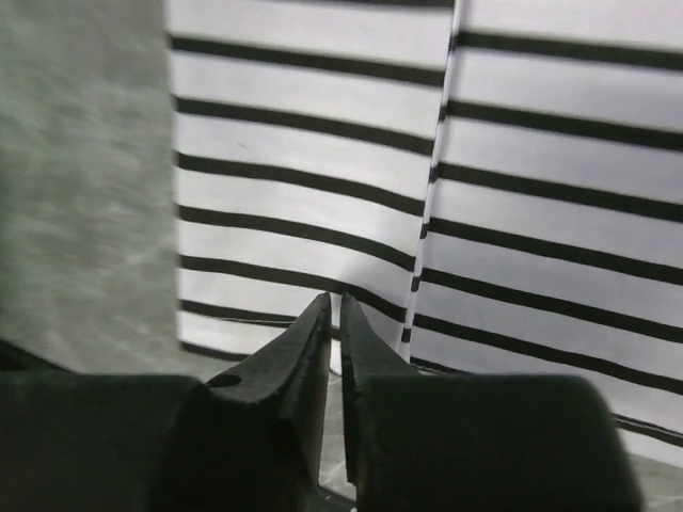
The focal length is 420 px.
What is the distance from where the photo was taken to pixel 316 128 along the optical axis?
0.140m

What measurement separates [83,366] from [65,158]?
0.405 ft

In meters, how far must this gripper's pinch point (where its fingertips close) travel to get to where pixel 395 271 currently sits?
0.025

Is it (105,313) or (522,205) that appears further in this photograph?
(105,313)

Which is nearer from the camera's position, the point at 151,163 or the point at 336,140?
the point at 336,140

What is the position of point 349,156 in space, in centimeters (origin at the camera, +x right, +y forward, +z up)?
(0.0, 14.0, 3.3)

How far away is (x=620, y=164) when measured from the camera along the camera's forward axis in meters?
0.118

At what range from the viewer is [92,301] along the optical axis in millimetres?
212

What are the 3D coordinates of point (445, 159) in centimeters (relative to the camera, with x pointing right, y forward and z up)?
(3.0, 13.2, 3.0)

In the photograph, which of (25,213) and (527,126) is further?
(25,213)

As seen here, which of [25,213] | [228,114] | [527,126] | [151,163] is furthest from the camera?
[25,213]

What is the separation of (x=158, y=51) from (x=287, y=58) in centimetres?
5.1

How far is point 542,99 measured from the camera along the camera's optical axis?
0.117 metres

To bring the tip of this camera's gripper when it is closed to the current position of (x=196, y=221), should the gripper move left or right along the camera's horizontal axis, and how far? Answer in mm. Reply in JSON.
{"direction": "left", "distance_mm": 57}

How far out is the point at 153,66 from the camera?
151mm

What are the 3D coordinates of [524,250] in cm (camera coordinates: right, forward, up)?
(5.6, 13.5, 0.1)

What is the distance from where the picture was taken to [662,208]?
0.119 metres

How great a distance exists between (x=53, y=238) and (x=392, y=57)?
183mm

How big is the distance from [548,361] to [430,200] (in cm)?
7.1

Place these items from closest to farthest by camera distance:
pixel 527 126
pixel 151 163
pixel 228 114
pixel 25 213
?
pixel 527 126
pixel 228 114
pixel 151 163
pixel 25 213

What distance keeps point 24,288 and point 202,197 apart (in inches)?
5.55

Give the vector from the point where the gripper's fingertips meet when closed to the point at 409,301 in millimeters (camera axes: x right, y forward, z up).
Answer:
(27, 5, 1)

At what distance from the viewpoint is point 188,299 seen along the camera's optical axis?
186 mm

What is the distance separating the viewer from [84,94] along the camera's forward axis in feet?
0.540

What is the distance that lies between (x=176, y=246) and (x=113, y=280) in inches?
1.85

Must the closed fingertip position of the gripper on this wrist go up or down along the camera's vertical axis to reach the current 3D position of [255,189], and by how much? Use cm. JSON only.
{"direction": "up", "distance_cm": 4.2}

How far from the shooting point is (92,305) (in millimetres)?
214
